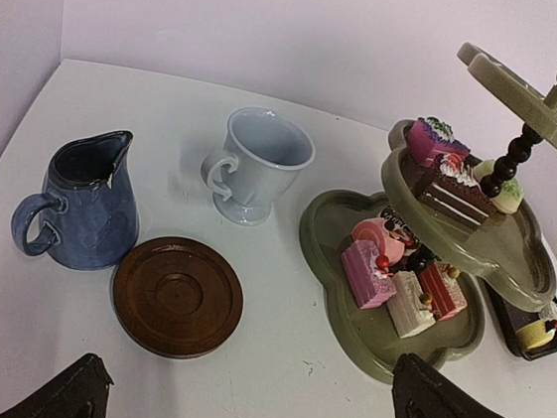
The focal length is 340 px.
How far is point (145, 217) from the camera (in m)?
0.318
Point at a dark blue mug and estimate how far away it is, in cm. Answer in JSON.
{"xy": [86, 207], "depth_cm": 22.3}
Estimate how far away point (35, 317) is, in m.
0.218
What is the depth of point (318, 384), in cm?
26.1
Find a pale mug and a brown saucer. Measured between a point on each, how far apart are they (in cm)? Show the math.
Pale mug: at (243, 185), depth ≈ 31.0 cm
Brown saucer: at (177, 291), depth ≈ 27.2 cm
Offset across the image ≈ 10.6 cm
Depth offset = 31.0 - 27.2 = 3.8 cm
Straight-line distance = √(offset across the image² + depth offset²) = √(10.6² + 3.8²) = 11.3 cm
